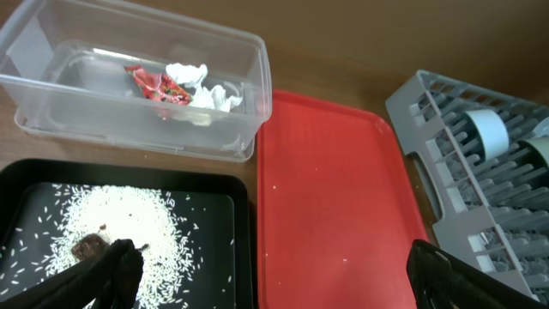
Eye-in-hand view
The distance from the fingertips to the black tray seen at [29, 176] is thirty-five centimetres.
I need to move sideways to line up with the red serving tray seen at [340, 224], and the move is ten centimetres to the right.
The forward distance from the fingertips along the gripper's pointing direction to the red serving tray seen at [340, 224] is twenty-seven centimetres.
